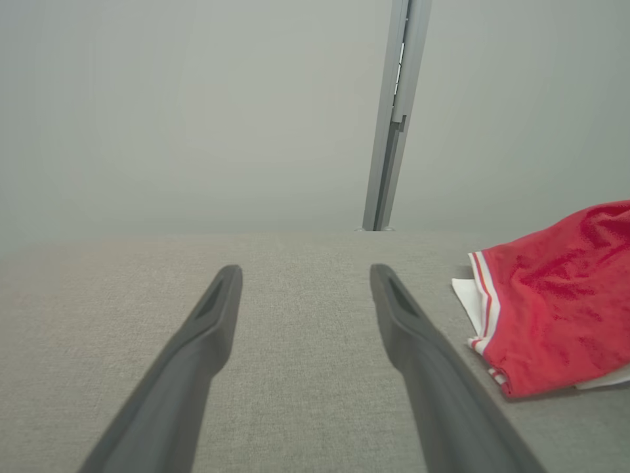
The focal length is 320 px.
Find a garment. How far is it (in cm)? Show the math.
Location: (600, 289)
Edges: (583, 209), (628, 381)
Size in the image = sqrt((628 - 583)^2 + (381 - 209)^2) = 178 px
Actual size ≈ 14.0 cm
Distance from the camera = focal length * actual size / size in the image = 320 * 14.0 / 178 = 25.2 cm
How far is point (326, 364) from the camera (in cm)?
24.2
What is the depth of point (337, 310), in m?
0.296
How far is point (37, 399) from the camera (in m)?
0.209
